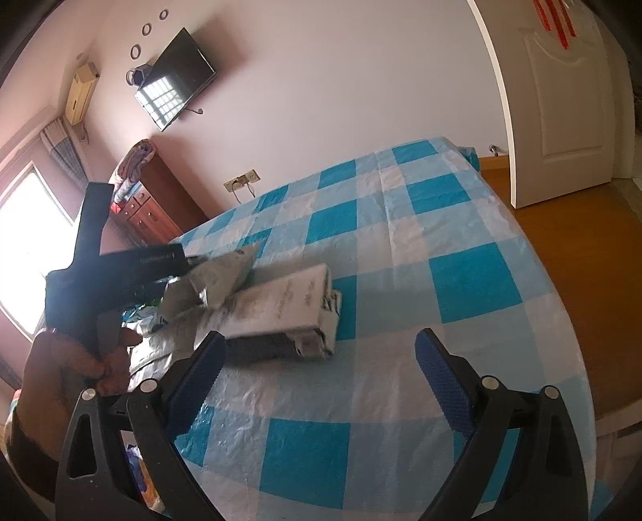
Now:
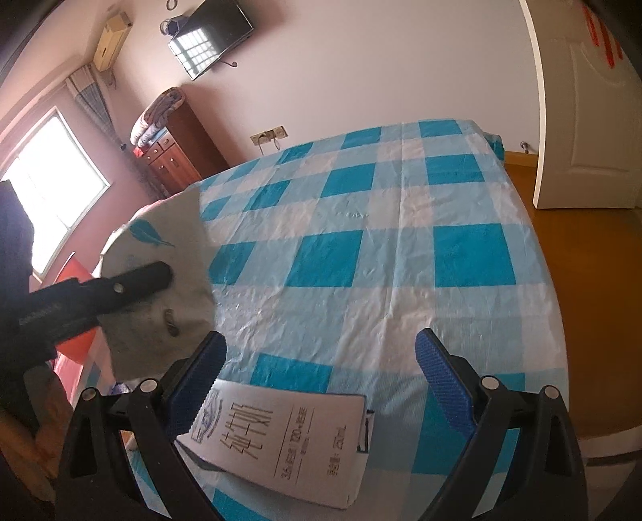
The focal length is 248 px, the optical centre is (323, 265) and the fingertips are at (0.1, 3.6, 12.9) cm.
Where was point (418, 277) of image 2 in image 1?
[423, 315]
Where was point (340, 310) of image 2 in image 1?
[347, 365]
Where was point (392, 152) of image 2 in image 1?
[371, 185]
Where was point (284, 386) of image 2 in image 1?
[303, 450]
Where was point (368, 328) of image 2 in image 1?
[381, 379]
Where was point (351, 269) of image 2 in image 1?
[351, 319]
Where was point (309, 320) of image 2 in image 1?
[317, 380]
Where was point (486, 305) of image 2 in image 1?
[497, 330]
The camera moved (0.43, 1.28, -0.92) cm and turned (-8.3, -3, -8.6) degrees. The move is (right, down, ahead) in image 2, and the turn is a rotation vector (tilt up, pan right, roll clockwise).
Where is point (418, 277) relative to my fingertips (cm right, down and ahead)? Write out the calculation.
In image 1: (423, 315)
Lens distortion: too large to triangulate
Depth ≈ 15.4 cm
Right of the camera ≈ 6.2 cm
Down from the camera ≈ 0.8 cm
From the fingertips = (right, down, depth) − fingertips = (6.2, 0.8, 15.4) − (0.1, 3.6, 12.9) = (6.1, -2.8, 2.5) cm
Between the fingers? no
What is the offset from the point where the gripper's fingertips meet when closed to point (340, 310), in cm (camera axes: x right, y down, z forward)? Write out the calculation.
In image 1: (347, 365)
Lens distortion: too large to triangulate
Depth ≈ 16.2 cm
Right of the camera = (x − centre x) × depth ÷ focal length = (340 − 323) × 16.2 ÷ 248 = 1.1 cm
Down from the camera = (y − centre y) × depth ÷ focal length = (310 − 265) × 16.2 ÷ 248 = 2.9 cm
From the fingertips = (right, down, depth) − fingertips = (1.1, 2.9, 16.2) − (0.1, 3.6, 12.9) = (1.0, -0.7, 3.3) cm
Between the fingers? no
